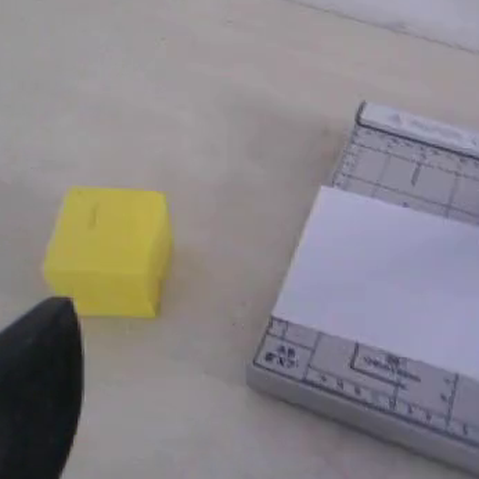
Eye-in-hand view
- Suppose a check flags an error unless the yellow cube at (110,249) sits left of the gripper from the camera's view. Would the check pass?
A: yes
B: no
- A
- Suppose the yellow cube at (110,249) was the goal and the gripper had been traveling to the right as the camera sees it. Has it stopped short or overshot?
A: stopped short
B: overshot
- B
